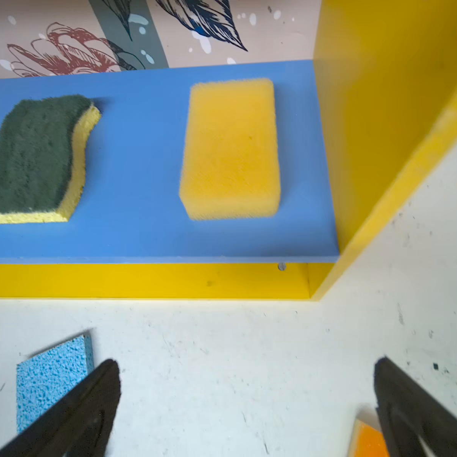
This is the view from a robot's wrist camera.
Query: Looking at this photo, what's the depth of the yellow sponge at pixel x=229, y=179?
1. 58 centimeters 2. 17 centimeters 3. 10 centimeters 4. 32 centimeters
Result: 2.
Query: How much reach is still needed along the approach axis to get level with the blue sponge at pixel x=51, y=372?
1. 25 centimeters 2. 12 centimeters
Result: 2.
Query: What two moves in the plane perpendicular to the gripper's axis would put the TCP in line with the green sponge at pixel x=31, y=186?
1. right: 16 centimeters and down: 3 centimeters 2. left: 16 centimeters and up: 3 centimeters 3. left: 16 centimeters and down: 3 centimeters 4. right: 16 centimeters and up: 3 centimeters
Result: 2.
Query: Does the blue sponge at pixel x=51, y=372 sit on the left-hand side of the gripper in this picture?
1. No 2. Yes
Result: 2.
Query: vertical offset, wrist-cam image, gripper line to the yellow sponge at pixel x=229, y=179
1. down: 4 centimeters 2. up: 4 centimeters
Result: 2.
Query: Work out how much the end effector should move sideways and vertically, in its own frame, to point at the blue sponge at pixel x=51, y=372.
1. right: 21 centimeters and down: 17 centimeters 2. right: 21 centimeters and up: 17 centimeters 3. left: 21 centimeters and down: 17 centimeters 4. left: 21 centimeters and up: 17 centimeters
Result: 3.
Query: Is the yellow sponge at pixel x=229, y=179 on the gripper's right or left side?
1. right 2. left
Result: 2.
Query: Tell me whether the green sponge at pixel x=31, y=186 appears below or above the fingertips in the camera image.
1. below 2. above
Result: 2.
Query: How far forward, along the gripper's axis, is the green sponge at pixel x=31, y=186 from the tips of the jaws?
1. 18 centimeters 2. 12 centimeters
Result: 2.
